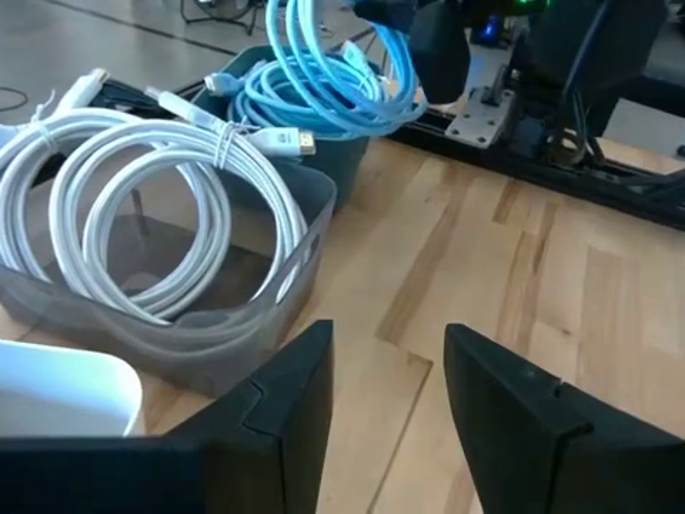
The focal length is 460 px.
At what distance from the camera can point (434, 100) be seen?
0.333m

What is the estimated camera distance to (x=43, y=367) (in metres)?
0.187

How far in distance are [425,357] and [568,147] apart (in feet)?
1.109

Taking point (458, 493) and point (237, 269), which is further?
point (237, 269)

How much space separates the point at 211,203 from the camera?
31.0cm

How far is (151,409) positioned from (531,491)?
236 millimetres

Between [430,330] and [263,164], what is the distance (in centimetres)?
15.7

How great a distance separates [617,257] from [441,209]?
0.160 meters

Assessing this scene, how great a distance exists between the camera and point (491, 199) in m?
0.455

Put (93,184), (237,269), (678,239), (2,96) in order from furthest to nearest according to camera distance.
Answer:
(2,96) > (678,239) > (237,269) > (93,184)

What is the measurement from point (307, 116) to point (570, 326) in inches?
10.15

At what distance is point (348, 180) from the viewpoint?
1.274 ft

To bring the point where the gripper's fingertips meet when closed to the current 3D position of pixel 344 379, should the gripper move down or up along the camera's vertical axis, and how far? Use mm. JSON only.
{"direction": "down", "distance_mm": 54}

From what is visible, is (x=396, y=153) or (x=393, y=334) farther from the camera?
(x=396, y=153)

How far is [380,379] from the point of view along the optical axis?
0.283 m

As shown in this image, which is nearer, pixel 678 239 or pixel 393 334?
pixel 393 334

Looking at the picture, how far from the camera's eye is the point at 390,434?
0.257m

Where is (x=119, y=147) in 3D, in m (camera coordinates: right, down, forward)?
(-0.133, -0.065, 0.276)

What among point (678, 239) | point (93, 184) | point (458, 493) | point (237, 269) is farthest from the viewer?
point (678, 239)

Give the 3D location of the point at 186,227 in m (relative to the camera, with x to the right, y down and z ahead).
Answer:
(-0.124, -0.023, 0.368)

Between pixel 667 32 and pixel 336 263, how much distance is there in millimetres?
842

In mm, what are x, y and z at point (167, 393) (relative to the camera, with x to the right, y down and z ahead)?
(-99, 77, 262)

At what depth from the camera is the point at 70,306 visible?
0.842ft

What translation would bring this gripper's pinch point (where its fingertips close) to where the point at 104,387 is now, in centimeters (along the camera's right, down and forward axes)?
(-10.8, 3.3, 7.8)

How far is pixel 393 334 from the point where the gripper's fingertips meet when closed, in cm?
20.6

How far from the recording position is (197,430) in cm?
6.0

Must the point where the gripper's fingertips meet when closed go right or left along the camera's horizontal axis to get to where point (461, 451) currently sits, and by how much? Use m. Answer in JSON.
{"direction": "right", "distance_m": 0.055}
